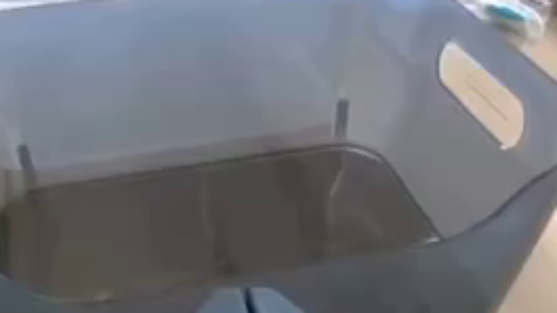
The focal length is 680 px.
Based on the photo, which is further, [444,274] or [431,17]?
[431,17]

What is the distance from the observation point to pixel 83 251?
0.875 ft

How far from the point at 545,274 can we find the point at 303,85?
0.126 m

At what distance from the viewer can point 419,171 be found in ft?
0.983

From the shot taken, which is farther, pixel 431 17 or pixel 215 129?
pixel 215 129

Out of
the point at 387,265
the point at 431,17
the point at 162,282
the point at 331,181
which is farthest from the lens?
the point at 331,181

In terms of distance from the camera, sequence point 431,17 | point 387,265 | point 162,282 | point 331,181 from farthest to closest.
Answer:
point 331,181 → point 431,17 → point 162,282 → point 387,265

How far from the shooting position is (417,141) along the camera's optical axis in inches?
11.73

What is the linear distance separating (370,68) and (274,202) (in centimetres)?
7.4

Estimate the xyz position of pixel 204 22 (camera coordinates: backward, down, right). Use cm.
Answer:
(-28.4, -5.5, -3.1)

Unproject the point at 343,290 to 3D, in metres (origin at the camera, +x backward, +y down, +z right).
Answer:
(-0.196, 0.038, 0.018)

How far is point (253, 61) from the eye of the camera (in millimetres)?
301

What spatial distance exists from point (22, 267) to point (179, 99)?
0.097 meters

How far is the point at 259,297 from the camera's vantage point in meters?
0.100

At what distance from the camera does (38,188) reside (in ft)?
0.959

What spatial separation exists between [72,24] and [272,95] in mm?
93

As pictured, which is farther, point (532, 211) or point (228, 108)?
point (228, 108)

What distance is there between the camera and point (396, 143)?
0.310 m

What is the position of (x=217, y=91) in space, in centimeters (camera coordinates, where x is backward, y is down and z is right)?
(-30.2, -2.8, -2.7)

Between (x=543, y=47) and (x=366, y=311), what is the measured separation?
0.276m

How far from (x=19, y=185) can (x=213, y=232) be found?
8.8 centimetres

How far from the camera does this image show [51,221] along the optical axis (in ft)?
0.915

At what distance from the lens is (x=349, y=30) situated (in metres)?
0.307
